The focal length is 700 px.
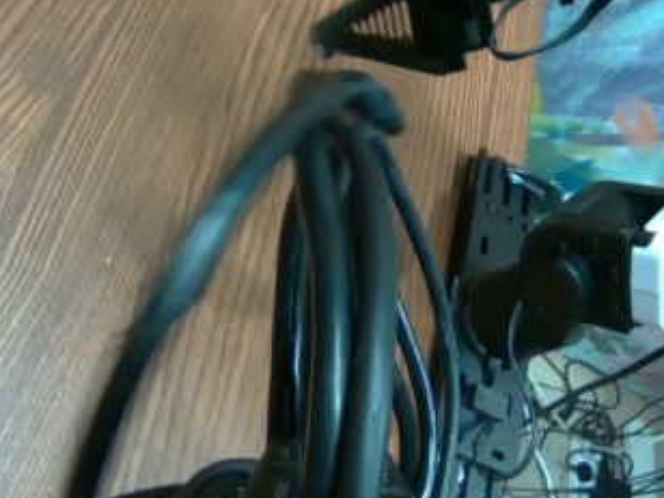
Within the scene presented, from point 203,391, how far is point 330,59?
0.280 m

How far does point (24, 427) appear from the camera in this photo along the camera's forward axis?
14.12 inches

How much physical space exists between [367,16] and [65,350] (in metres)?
0.244

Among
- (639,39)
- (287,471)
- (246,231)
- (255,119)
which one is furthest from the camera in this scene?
(639,39)

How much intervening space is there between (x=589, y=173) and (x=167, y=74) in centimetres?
89.5

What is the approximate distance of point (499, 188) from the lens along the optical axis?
55.9 cm

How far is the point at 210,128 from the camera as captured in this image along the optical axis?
47.2 centimetres

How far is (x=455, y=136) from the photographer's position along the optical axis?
1.926 feet

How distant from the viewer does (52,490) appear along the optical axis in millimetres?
355

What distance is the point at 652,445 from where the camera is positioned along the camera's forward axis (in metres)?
1.675

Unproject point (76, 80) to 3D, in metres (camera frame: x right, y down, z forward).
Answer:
(-0.159, -0.105, 0.436)

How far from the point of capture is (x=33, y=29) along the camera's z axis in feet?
1.422

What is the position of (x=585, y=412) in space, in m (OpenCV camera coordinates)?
(0.599, 0.386, 1.656)

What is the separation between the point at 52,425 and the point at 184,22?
28.3cm

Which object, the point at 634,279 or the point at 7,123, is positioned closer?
the point at 634,279

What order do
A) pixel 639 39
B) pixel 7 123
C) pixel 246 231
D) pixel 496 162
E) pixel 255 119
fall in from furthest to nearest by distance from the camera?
pixel 639 39, pixel 496 162, pixel 255 119, pixel 246 231, pixel 7 123

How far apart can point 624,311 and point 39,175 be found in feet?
1.098

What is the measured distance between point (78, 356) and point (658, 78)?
0.892 m

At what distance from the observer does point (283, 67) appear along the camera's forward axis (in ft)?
1.712

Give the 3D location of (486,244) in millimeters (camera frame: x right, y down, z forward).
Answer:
(117, -4, 529)

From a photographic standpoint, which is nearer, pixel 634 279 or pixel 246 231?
pixel 634 279

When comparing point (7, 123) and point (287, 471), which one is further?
point (7, 123)

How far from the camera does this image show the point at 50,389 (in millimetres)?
370
